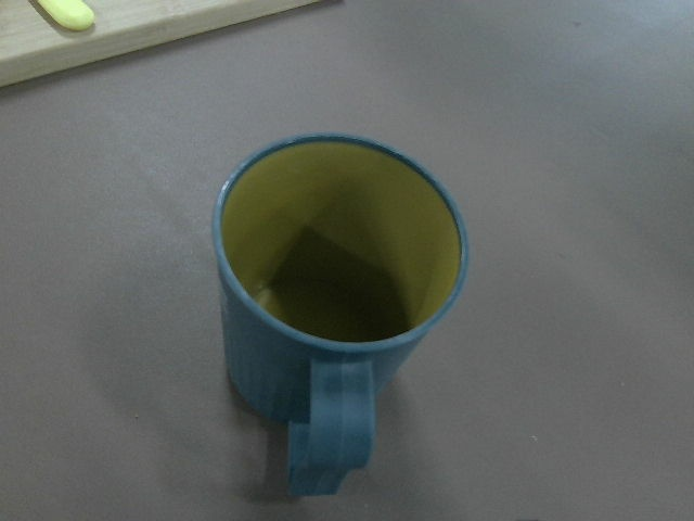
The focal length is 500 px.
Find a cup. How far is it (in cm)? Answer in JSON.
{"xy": [341, 243], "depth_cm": 22.4}
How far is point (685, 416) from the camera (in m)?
0.256
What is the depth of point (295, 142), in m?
0.175
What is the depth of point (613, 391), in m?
0.256
